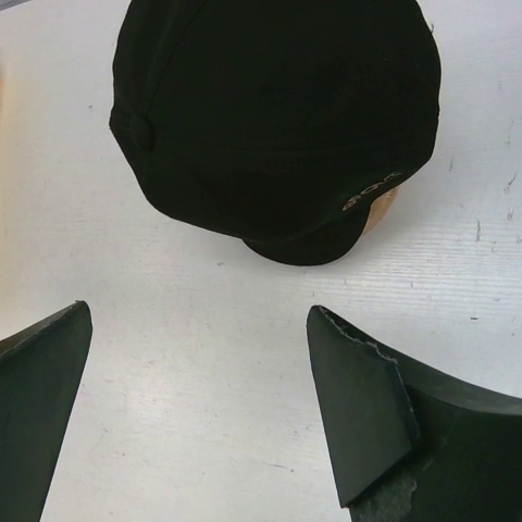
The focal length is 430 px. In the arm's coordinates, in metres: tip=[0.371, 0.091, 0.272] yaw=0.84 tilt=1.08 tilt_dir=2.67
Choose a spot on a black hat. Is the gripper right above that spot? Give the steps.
Black hat: pixel (266, 116)
Spot straight below the gripper: (330, 321)
Gap right in the image ~ 0.015 m, ignoring height (the point only appears left of the landing spot because of the viewpoint)
Gap up in the image ~ 0.087 m
Image right, in the arm's axes = (cos(yaw), sin(yaw)) = (cos(0.84), sin(0.84)) = (0.667, 0.745)
Image up, in the arm's axes = (-sin(yaw), cos(yaw)) = (-0.745, 0.667)
Move = gap right * image right + gap up * image up = 0.015 * (0.667, 0.745) + 0.087 * (-0.745, 0.667) = (-0.055, 0.069) m
Target = tip + move = (0.371, 0.091) + (-0.055, 0.069) = (0.316, 0.160) m
Length of the move = sqrt((-0.055)**2 + 0.069**2) = 0.088 m
Lined up (within 0.02 m)? 0.088 >= 0.02, so no
